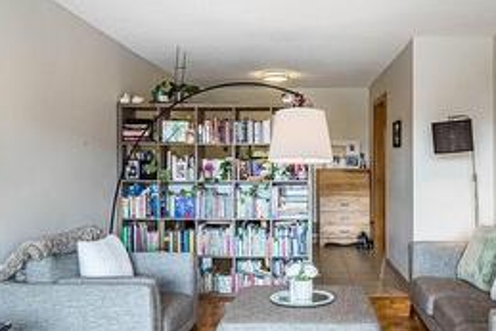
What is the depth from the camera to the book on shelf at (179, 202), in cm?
464.8
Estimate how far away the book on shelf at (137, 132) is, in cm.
457.4
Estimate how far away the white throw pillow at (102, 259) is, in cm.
297.9
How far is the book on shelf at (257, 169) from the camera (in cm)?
469.1
